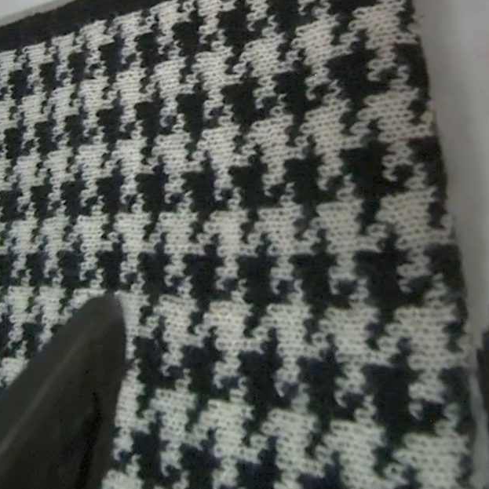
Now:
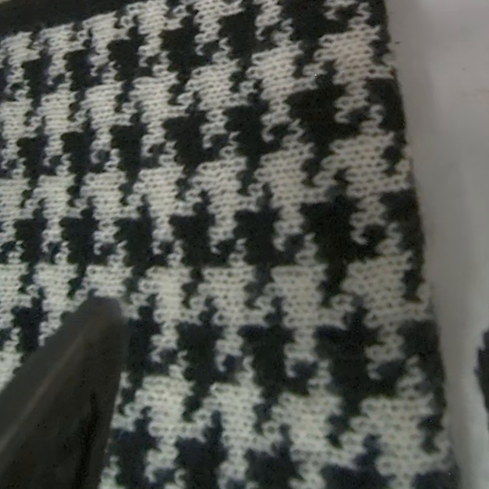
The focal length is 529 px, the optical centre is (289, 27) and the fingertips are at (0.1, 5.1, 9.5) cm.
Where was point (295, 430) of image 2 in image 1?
[339, 337]
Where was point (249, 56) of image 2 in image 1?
[293, 30]
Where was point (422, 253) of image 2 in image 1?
[445, 190]
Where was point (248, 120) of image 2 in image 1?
[294, 83]
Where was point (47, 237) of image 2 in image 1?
[124, 191]
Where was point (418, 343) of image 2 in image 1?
[442, 263]
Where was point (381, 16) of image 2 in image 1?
out of view
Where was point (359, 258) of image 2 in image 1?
[390, 193]
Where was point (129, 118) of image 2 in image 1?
[192, 87]
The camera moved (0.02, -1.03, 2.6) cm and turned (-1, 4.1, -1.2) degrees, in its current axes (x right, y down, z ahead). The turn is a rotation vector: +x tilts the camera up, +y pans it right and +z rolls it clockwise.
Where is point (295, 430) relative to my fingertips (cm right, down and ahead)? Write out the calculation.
Match in image 1: (339, 337)
Lens distortion: small
Corrected for the turn = (339, 337) rotated by (1, -4.1, 1.2) degrees = (294, 324)
Shift in y = 324 − 430 = -106 px
Pixels from centre = 324 − 27 = 297 px
Depth = (focal length × move down − pixels from centre × move ahead) / shift = (529 × (-1.03) − 297 × 2.6) / (-106) = (-544.87 − 772.2) / (-106) = -1317.07 / (-106) = 12.4 cm
Right of the camera ≈ 0.1 cm
Down from the camera ≈ 8.8 cm
From the fingertips = (right, down, depth) − fingertips = (0.1, 8.8, 12.4) − (0.1, 5.1, 9.5) = (0.0, 3.7, 2.9) cm
Would the fingertips close on that exact spot? no
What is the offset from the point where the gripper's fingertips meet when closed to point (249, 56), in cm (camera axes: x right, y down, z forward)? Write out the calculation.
Match in image 1: (293, 30)
Lens distortion: small
Corrected for the turn = (293, 30) rotated by (1, -4.1, 1.2) degrees = (255, 20)
Shift in y = 20 − 56 = -36 px
Pixels from centre = 20 − 27 = -7 px
Depth = (focal length × move down − pixels from centre × move ahead) / shift = (529 × (-1.03) − (-7) × 2.6) / (-36) = (-544.87 − (-18.2)) / (-36) = -526.67 / (-36) = 14.6 cm
Right of the camera = (x − centre x) × depth / focal length = (249 − 289) × 14.6 / 529 = -1.1 cm
Down from the camera = (y − centre y) × depth / focal length = (56 − 27) × 14.6 / 529 = 0.8 cm
From the fingertips = (right, down, depth) − fingertips = (-1.1, 0.8, 14.6) − (0.1, 5.1, 9.5) = (-1.2, -4.3, 5.1) cm
Would the fingertips close on that exact spot? no
